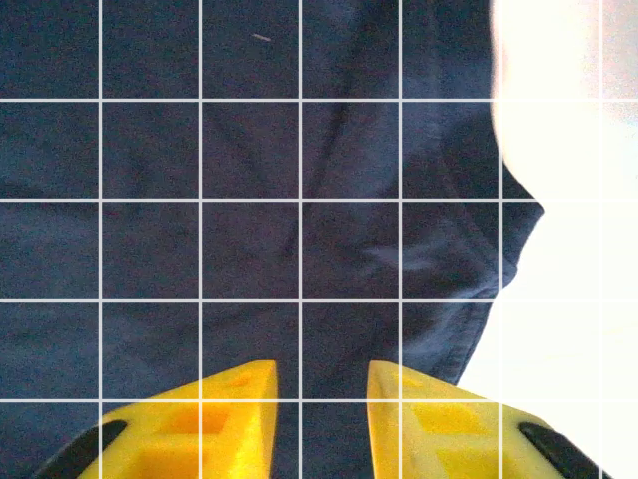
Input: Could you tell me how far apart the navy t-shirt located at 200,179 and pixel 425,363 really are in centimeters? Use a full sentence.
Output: The navy t-shirt located at 200,179 and pixel 425,363 are 14 centimetres apart.
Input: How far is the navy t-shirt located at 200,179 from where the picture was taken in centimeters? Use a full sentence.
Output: Seen from the camera, the navy t-shirt located at 200,179 lies at a depth of 20 centimetres.
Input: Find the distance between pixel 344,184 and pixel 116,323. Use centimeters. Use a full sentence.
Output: Measured point to point, pixel 344,184 and pixel 116,323 are 15 centimetres apart.
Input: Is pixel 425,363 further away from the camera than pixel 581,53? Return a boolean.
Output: true
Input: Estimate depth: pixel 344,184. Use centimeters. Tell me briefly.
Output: The depth of pixel 344,184 is 18 centimetres.
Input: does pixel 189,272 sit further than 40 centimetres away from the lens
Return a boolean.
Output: false
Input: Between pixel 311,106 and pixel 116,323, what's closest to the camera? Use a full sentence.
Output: Between pixel 116,323 and pixel 311,106, the nearer to the camera turns out to be pixel 311,106.
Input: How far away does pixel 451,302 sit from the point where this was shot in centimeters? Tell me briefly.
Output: Measured from the camera, pixel 451,302 is 18 centimetres away.
